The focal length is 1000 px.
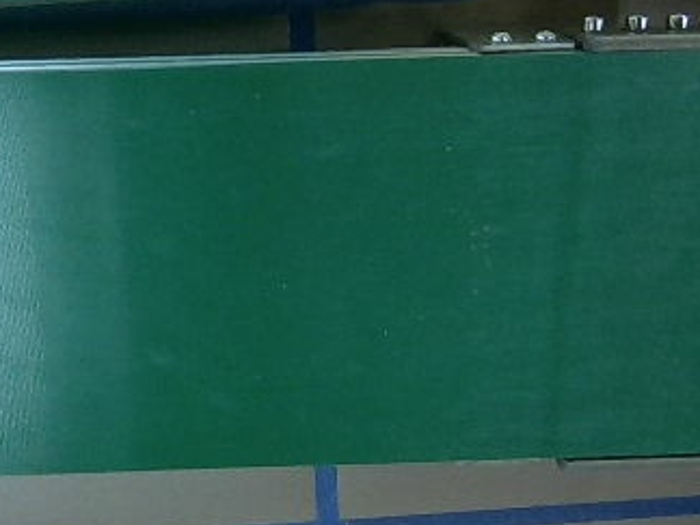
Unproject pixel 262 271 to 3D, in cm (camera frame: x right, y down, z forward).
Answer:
(-3.0, 0.3, 34.8)

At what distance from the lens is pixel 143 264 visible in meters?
0.345

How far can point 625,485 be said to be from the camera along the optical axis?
47.0 centimetres

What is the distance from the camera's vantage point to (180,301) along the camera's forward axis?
0.350 meters

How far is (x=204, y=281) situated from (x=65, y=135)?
6.9cm

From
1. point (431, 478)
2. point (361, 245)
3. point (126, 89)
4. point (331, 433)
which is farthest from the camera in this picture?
point (431, 478)

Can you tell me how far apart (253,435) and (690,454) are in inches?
6.33

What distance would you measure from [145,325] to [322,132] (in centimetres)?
9.3

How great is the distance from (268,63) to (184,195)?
5.3 centimetres

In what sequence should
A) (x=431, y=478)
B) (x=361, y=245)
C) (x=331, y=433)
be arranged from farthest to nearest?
(x=431, y=478) → (x=331, y=433) → (x=361, y=245)

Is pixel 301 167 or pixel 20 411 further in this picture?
pixel 20 411

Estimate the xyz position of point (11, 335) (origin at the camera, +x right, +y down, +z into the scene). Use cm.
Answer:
(-11.9, 2.6, 35.0)

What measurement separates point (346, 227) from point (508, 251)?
0.187 feet

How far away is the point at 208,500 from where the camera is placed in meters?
0.458

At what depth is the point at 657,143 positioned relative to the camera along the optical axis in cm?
34.2

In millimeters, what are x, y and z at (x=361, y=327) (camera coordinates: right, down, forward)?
(4, 23, 358)

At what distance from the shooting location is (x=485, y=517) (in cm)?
47.1

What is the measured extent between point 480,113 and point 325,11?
0.295 feet

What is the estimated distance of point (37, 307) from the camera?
34.7 centimetres

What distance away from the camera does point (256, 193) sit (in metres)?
0.339

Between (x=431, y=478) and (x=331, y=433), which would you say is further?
(x=431, y=478)

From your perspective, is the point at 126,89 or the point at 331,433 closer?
the point at 126,89

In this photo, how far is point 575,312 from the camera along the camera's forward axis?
36.1cm
